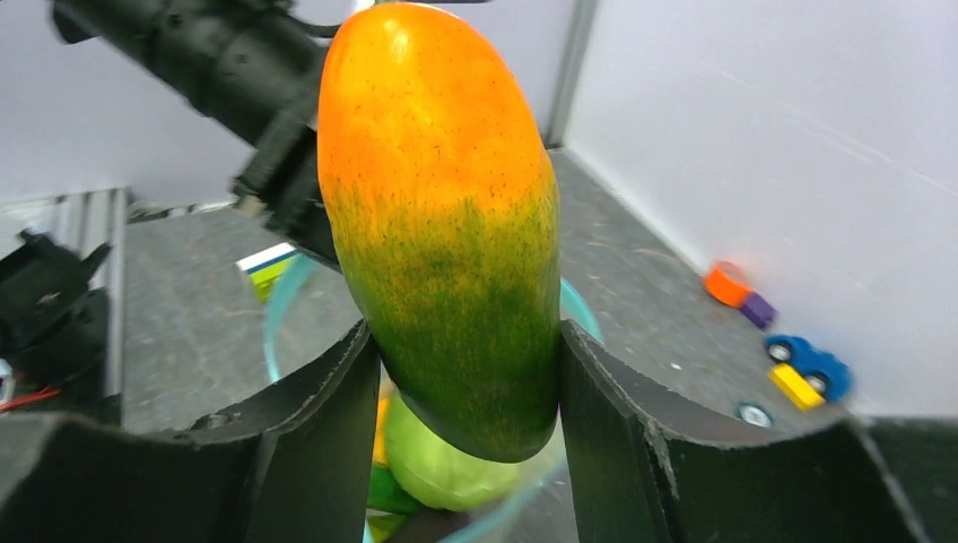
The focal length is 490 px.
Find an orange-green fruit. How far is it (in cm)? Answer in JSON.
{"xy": [437, 178], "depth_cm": 9.3}
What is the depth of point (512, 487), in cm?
30.9
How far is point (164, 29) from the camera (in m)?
0.189
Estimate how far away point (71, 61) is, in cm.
56.2
